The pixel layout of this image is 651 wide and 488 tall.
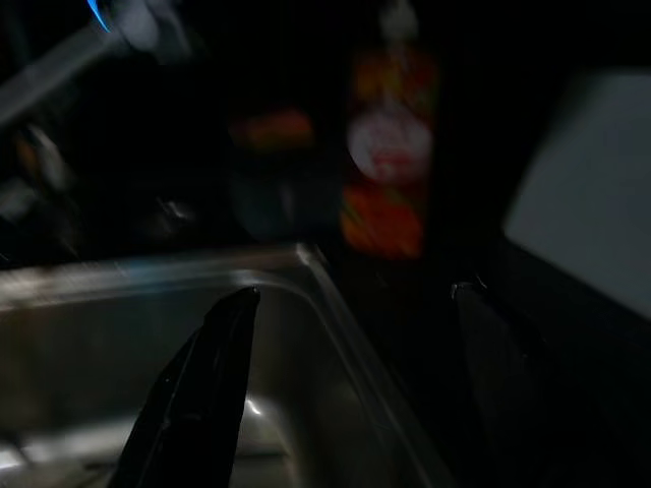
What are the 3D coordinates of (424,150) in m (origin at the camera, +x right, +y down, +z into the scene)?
(0.100, -0.082, 0.402)

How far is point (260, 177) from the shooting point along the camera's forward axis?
0.482 m

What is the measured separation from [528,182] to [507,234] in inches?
2.60

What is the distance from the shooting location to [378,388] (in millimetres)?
305

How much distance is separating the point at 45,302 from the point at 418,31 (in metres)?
0.471

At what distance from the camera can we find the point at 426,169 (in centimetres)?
41.2

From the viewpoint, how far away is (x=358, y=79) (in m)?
0.393

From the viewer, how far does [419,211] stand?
42.9 centimetres

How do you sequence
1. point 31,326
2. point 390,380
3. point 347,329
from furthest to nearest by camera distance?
point 31,326
point 347,329
point 390,380

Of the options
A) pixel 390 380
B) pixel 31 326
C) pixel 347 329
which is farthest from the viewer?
pixel 31 326

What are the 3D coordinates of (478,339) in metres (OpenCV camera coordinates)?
(0.036, 0.024, 0.094)

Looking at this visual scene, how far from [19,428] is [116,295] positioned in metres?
0.207

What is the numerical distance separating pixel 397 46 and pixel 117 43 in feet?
0.781

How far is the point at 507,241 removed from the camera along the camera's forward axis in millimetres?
494

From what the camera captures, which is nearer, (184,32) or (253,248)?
(184,32)

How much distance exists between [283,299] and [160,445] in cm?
40.8

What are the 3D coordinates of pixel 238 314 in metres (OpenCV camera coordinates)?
(-0.018, 0.017, 0.091)

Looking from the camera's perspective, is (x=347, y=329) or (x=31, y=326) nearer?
(x=347, y=329)

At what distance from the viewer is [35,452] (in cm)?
48.5

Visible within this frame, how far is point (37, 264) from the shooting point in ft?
1.534

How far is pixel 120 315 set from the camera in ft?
1.531

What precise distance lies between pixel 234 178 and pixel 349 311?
8.98 inches
